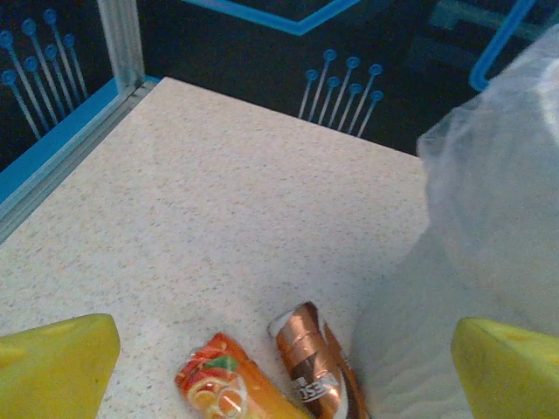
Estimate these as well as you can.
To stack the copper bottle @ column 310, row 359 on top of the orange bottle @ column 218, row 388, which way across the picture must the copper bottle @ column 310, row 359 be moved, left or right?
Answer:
left
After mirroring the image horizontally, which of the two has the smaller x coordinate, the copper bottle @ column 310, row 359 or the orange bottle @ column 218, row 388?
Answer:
the copper bottle
